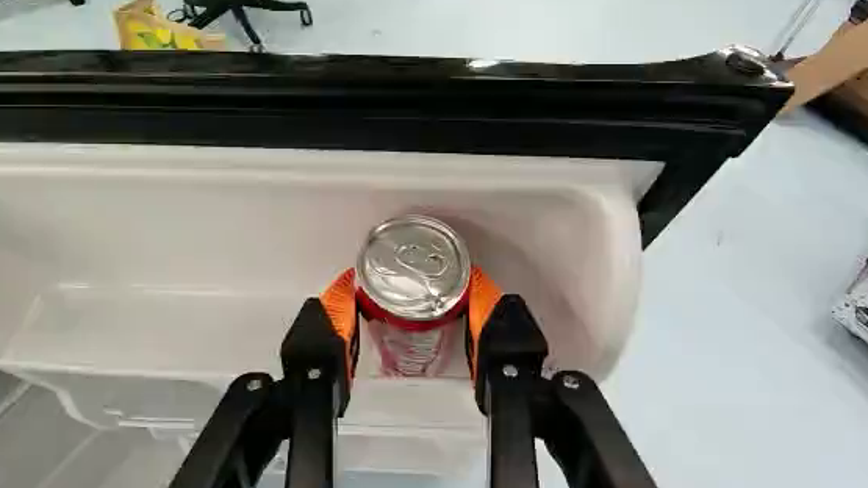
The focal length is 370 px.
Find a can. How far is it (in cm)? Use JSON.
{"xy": [413, 263], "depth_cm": 16.6}
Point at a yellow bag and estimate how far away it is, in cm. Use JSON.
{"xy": [146, 32], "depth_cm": 124.6}
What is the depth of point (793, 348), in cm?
89.5
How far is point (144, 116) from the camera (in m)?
0.15
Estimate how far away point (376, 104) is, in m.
0.14
